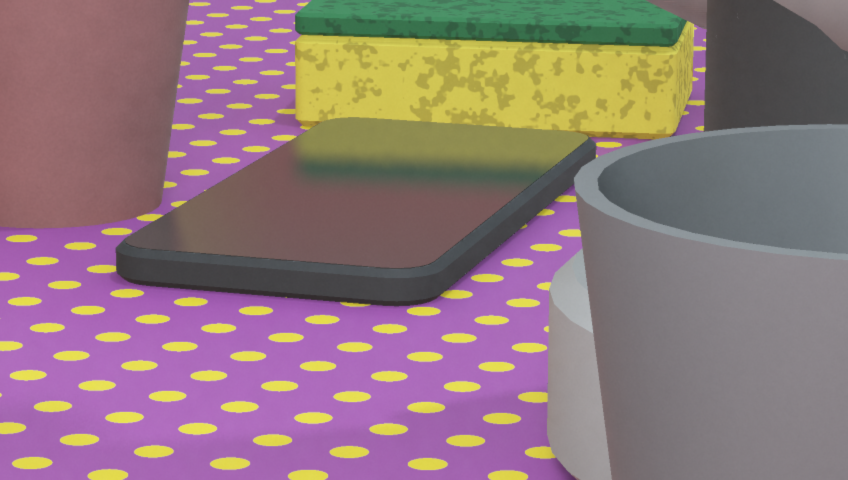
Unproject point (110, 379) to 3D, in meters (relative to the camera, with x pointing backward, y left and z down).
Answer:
(-0.627, 0.061, 0.027)

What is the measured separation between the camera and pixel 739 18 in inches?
21.35

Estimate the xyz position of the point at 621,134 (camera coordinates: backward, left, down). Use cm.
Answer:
(-84.8, -5.2, -2.8)

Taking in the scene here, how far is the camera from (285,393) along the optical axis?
618 millimetres

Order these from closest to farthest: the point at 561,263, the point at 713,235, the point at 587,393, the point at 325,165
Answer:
the point at 713,235, the point at 587,393, the point at 561,263, the point at 325,165

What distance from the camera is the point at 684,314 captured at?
38.7 centimetres

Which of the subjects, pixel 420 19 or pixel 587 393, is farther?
pixel 420 19

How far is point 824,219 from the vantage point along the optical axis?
1.466 ft

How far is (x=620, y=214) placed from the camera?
0.395 metres

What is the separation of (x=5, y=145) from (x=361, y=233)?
0.090 meters

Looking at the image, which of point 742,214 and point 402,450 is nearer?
point 742,214

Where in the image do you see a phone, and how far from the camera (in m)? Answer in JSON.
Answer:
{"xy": [359, 212], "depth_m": 0.729}

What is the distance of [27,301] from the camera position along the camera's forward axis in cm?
68.4

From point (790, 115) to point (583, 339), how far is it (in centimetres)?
5.2

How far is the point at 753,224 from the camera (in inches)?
17.49

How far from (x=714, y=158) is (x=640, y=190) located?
15 mm

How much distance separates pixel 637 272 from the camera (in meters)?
0.392
